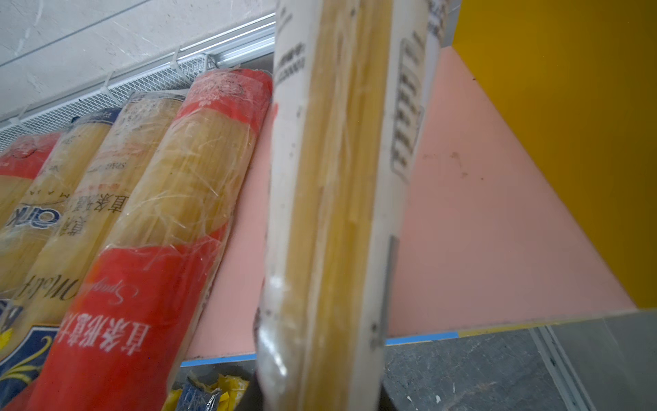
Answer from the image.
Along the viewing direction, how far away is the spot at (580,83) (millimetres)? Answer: I'd estimate 104 mm.
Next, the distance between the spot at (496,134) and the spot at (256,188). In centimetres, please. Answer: approx 17.0 cm
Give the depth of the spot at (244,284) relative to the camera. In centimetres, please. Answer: I'd estimate 14.6 cm.
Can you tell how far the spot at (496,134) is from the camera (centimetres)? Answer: Roughly 14.9 cm from the viewpoint.
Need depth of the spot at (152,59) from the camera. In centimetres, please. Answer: About 30.6 cm from the camera.
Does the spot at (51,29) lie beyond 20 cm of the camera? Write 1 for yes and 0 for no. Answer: 1
